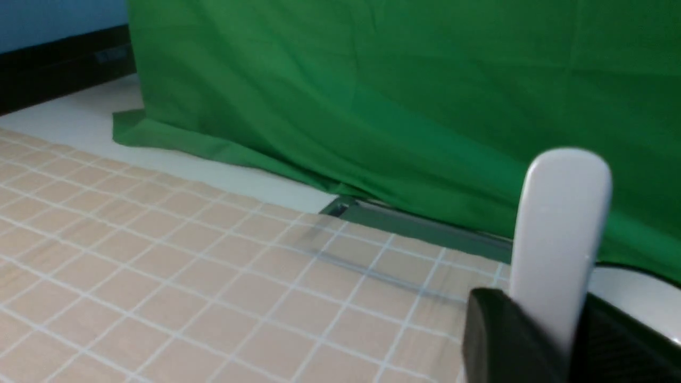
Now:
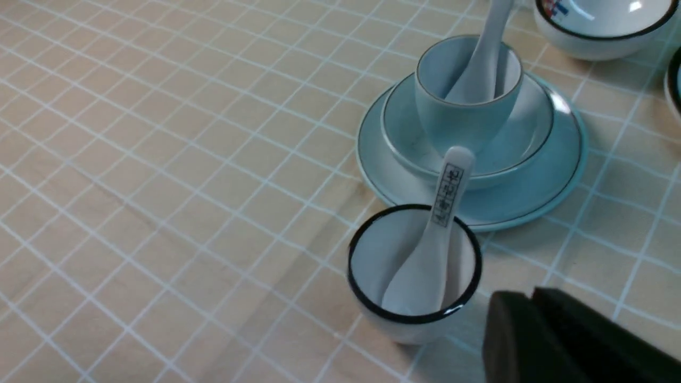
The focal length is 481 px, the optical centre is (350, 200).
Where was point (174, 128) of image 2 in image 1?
out of view
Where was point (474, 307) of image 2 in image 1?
out of view
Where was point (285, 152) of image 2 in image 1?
out of view
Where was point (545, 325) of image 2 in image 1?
on the gripper
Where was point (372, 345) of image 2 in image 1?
out of view
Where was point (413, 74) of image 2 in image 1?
out of view
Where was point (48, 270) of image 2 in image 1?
out of view
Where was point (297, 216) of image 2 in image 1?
out of view
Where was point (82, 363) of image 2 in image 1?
out of view
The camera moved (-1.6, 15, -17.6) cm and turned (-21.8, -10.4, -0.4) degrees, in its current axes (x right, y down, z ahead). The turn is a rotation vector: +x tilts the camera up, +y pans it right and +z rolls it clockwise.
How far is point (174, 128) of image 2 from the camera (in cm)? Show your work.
Match in image 1: out of view, so can't triangulate
Depth by eye ≈ 48.4 cm
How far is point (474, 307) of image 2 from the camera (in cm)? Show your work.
Match in image 1: out of view, so can't triangulate
Depth by eye ≈ 33.6 cm
